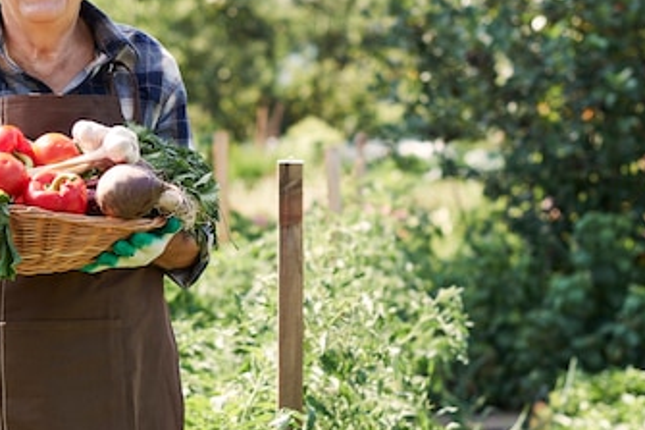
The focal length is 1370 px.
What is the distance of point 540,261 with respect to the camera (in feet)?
22.9

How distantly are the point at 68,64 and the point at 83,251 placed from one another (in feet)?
1.74

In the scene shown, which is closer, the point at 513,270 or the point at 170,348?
the point at 170,348

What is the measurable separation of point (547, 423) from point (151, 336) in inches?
125

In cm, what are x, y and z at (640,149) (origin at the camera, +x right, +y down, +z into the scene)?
(156, -32, 681)

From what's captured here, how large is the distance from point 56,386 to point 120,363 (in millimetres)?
119

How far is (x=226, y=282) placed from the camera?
497 cm

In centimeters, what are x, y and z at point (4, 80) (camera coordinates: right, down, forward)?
(-59, -25, 255)

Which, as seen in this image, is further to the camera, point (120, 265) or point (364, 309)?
point (364, 309)

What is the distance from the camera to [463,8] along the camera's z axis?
711 cm

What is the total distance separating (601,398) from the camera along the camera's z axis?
5.17 meters

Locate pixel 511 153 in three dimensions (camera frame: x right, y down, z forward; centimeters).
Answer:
(95, -31, 698)

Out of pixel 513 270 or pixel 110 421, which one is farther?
pixel 513 270

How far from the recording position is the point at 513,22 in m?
7.01

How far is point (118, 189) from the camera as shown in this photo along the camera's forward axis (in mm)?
2160

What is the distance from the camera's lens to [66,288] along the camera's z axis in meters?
2.38

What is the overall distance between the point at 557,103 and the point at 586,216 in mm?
701

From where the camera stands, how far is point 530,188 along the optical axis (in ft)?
23.1

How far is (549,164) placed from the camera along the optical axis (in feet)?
22.8

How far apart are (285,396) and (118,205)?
111 cm

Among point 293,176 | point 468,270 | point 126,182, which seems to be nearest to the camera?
point 126,182

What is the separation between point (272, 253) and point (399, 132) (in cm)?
224

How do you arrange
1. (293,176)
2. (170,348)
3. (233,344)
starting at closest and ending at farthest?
(170,348), (293,176), (233,344)
